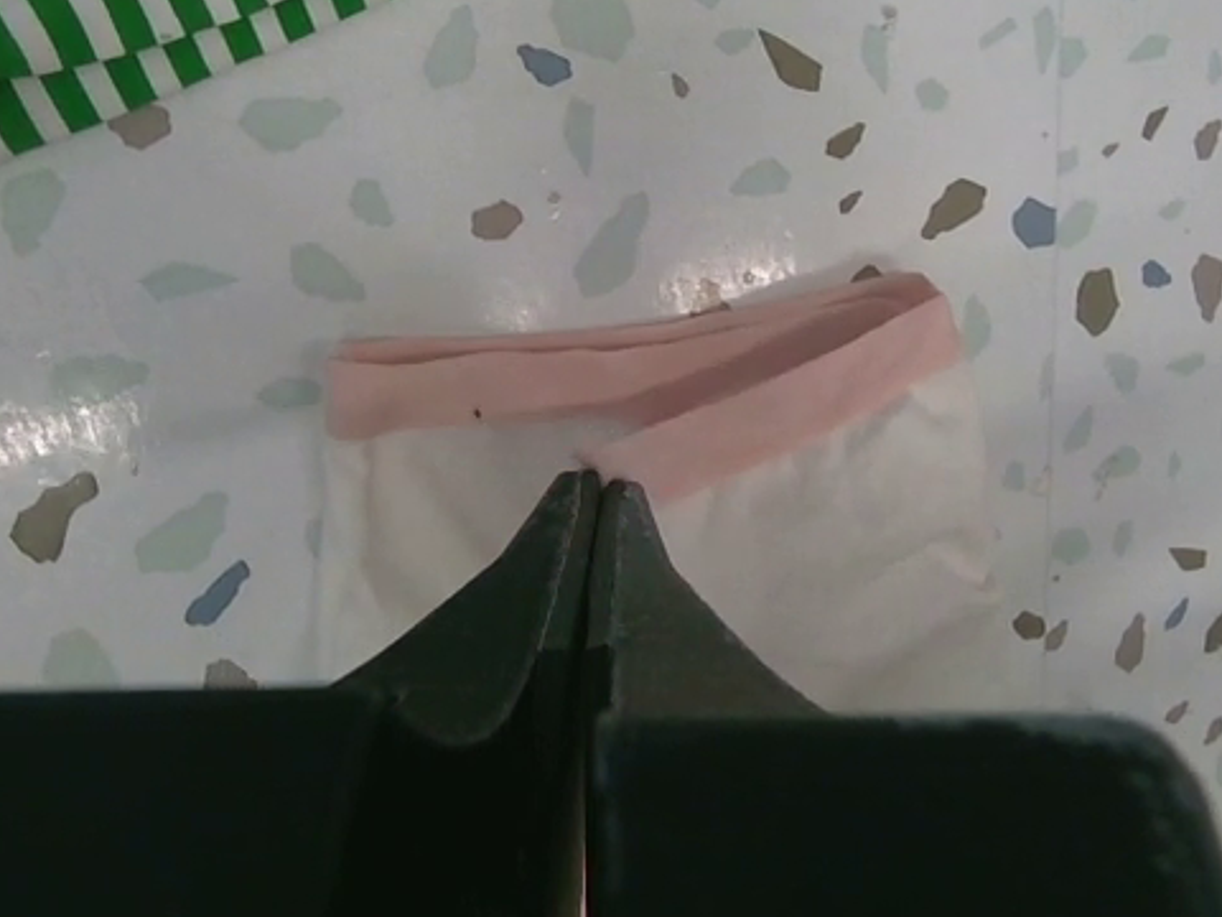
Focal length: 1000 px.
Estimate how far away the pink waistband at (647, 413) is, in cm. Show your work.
Real size ≈ 4.0 cm
Opposite edges: (636, 324), (658, 499)
Apparent size = √((658 − 636)² + (499 − 324)²) = 176 px
Depth = focal length × real size ÷ apparent size = 1000 × 4.0 ÷ 176 = 22.7 cm
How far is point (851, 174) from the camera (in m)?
0.22
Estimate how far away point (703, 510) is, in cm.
22.8
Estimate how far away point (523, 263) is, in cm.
20.2
